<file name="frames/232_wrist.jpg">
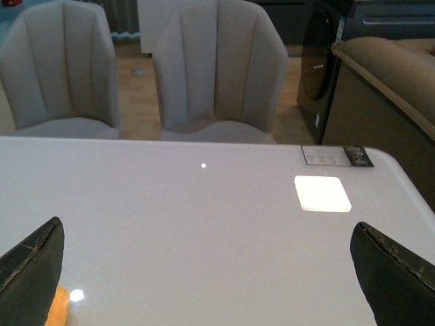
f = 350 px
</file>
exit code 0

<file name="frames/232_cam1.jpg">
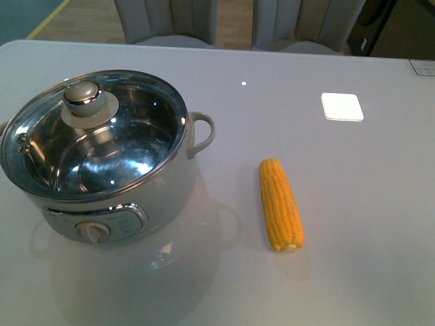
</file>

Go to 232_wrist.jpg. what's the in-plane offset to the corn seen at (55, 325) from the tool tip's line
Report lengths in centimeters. 15.1 centimeters to the left and 30.2 centimeters down, roughly.
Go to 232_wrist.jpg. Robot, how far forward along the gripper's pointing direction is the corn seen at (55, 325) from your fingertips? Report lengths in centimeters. The corn seen at (55, 325) is 17.0 centimeters ahead.
